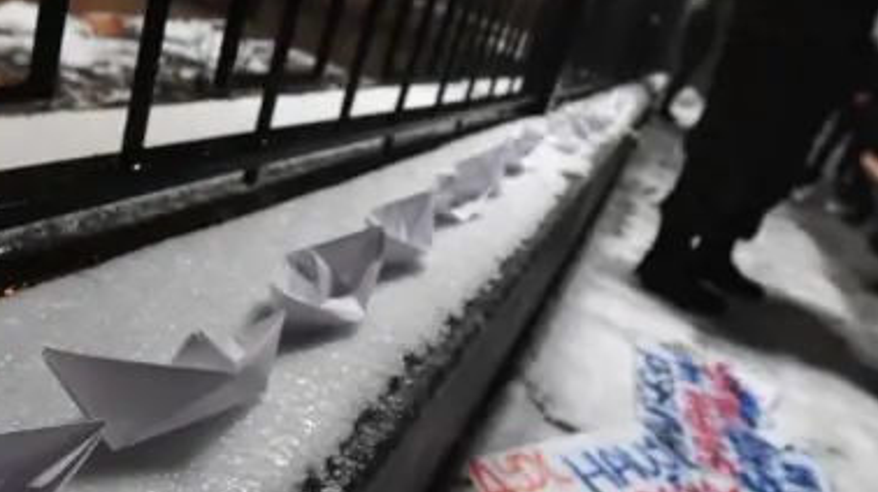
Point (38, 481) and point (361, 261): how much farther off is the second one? 0.44m
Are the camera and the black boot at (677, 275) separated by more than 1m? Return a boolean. true
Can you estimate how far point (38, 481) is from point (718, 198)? 2.09m
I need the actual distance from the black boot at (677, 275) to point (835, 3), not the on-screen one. 0.79m
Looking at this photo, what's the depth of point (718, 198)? 2.36m
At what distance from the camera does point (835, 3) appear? 2.14m
